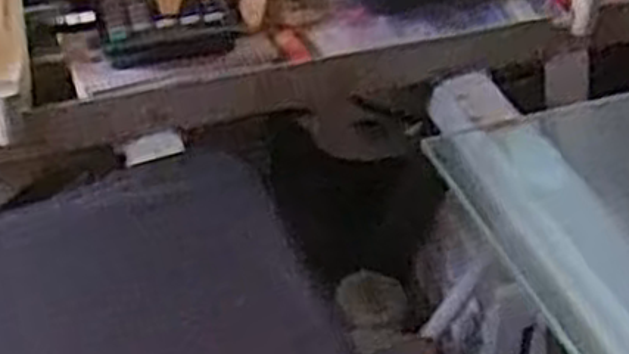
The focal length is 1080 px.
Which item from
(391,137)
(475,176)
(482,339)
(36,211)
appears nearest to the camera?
(36,211)

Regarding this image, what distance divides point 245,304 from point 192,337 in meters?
0.04

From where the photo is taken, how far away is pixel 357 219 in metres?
1.70

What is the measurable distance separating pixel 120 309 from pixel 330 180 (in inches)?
37.23

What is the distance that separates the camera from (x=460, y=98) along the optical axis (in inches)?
38.87

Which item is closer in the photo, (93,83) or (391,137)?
(93,83)

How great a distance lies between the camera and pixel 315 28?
3.279 ft

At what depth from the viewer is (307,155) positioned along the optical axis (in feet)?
5.59

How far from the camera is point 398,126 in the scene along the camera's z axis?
160.9 centimetres

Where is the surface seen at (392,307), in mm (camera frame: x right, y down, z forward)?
(113, 188, 1556)

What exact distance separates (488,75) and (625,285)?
264 millimetres

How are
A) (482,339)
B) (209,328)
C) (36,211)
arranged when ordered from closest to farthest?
1. (209,328)
2. (36,211)
3. (482,339)

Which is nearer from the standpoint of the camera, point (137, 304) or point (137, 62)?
point (137, 304)

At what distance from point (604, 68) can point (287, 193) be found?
0.74 m

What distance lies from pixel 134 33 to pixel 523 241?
37.8 cm

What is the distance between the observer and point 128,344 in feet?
2.47

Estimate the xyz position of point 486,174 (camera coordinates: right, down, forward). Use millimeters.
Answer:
(152, -2, 945)

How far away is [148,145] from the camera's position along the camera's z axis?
0.92 m

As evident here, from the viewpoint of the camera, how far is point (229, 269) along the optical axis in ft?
2.60

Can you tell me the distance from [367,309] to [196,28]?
0.71m

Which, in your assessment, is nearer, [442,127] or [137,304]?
[137,304]

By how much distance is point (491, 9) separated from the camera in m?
1.03

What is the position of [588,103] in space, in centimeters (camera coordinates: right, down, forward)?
(27.8, -7.4, 108.1)
